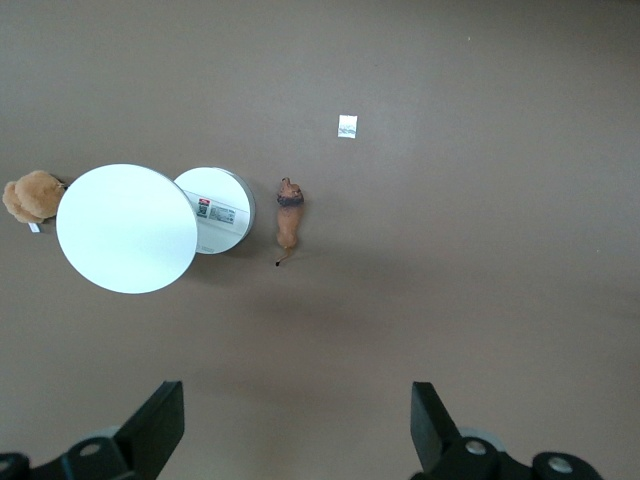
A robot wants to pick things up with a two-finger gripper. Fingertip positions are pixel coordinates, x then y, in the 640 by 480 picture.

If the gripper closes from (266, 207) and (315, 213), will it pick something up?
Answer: Yes

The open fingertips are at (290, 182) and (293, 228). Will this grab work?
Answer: No

